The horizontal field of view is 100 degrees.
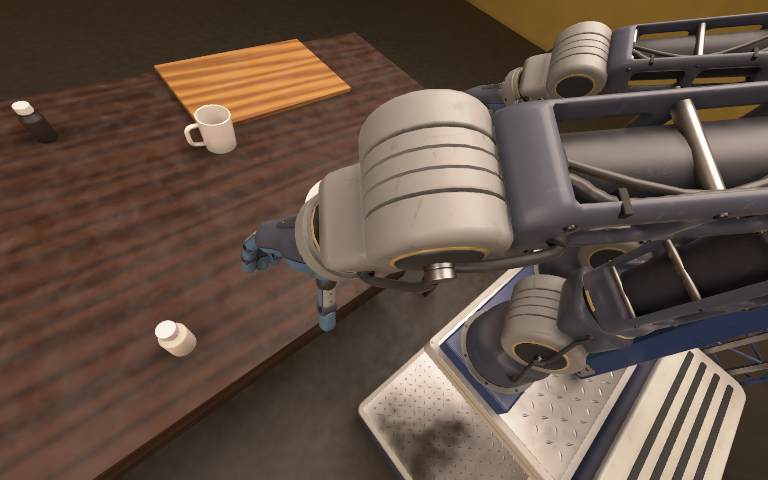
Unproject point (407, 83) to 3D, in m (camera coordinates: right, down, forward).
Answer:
(0.089, -0.594, 1.218)

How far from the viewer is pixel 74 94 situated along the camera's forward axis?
0.88 m

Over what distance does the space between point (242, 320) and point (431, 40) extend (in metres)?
3.71

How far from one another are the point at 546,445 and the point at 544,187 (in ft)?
2.10

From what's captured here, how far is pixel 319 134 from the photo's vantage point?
972mm

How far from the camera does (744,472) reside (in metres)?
1.02

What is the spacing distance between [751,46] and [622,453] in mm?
603

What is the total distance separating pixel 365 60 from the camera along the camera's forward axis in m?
1.25

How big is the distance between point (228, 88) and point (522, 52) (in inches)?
149.78

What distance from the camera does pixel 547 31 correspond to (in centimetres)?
372.2

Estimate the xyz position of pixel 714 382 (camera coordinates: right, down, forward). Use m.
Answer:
(0.667, 0.288, 0.648)

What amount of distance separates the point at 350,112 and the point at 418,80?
7.218ft

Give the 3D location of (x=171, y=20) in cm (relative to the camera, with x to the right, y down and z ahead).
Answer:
(-182.0, -187.9, 274.8)

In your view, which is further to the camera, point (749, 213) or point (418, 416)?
point (418, 416)

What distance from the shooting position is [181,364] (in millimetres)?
574

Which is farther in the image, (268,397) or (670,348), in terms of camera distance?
(268,397)

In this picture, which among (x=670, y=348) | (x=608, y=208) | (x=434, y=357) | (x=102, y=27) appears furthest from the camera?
(x=102, y=27)

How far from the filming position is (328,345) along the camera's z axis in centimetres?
151.3

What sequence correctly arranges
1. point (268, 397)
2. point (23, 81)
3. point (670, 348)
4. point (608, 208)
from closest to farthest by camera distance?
point (608, 208)
point (670, 348)
point (268, 397)
point (23, 81)

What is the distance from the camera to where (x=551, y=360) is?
0.44 meters

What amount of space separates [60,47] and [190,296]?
2959 millimetres

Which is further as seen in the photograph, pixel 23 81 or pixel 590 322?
pixel 23 81

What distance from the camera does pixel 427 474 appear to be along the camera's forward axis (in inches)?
45.49
